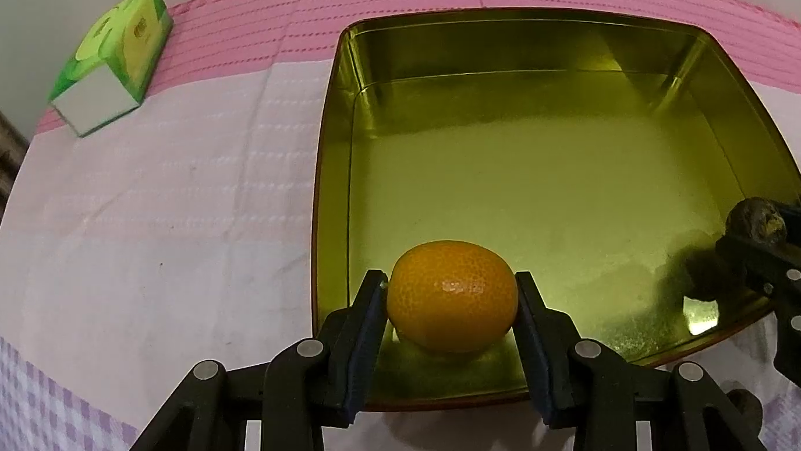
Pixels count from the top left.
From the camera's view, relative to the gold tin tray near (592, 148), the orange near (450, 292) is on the left.
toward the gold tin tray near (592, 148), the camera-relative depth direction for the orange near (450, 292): farther
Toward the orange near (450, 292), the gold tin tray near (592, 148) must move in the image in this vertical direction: down.
